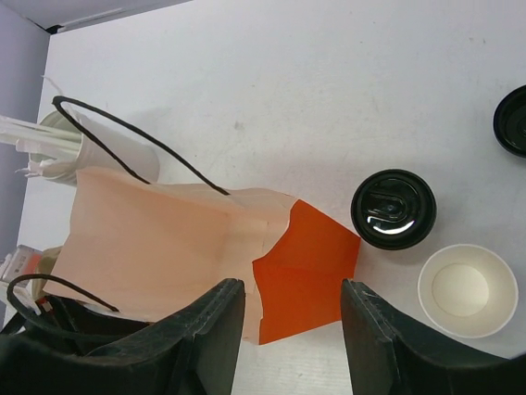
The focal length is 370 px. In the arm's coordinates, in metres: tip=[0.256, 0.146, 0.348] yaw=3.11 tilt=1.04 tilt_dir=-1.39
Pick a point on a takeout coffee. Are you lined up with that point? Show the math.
Takeout coffee: at (394, 209)
Going straight down, the gripper lands at: (379, 271)
Error right in the image ≈ 0.027 m
Error up in the image ≈ 0.063 m
Image right, in the arm's axes = (cos(yaw), sin(yaw)) = (cos(3.11), sin(3.11)) = (-1.000, 0.032)
Image up, in the arm's axes = (-sin(yaw), cos(yaw)) = (-0.032, -1.000)
Move = error right × image right + error up × image up = 0.027 × (-1.000, 0.032) + 0.063 × (-0.032, -1.000) = (-0.029, -0.062) m
Target = tip + move = (0.256, 0.146) + (-0.029, -0.062) = (0.227, 0.084) m
Distance to move = √((-0.029)² + (-0.062)²) = 0.068 m
Lined up (within 0.02 m)? 0.068 ≥ 0.02, so no
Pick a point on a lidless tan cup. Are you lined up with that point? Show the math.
Lidless tan cup: at (468, 290)
Going straight down, the gripper lands at: (379, 271)
Error right in the image ≈ 0.102 m
Error up in the image ≈ -0.023 m
Image right, in the arm's axes = (cos(yaw), sin(yaw)) = (cos(3.11), sin(3.11)) = (-1.000, 0.032)
Image up, in the arm's axes = (-sin(yaw), cos(yaw)) = (-0.032, -1.000)
Move = error right × image right + error up × image up = 0.102 × (-1.000, 0.032) + (-0.023) × (-0.032, -1.000) = (-0.101, 0.026) m
Target = tip + move = (0.256, 0.146) + (-0.101, 0.026) = (0.155, 0.172) m
Distance to move = √((-0.101)² + 0.026²) = 0.104 m
Lined up (within 0.02 m)? 0.104 ≥ 0.02, so no
